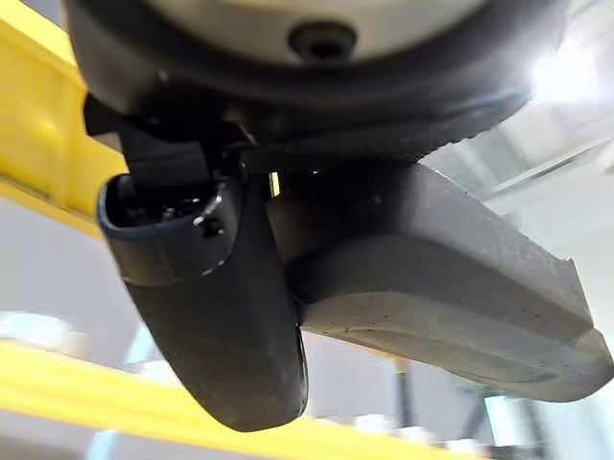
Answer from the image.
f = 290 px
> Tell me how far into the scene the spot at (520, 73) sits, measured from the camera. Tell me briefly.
It's about 51 millimetres away.
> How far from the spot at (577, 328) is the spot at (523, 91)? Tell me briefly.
129 millimetres or so.
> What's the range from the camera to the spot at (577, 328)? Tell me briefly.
Somewhere near 129 millimetres.
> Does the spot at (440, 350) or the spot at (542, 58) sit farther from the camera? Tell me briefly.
The spot at (440, 350), I'd say.
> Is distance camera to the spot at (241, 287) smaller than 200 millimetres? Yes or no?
Yes
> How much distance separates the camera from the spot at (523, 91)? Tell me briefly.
Somewhere near 55 millimetres.
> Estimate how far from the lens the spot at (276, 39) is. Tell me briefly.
45 millimetres, roughly.
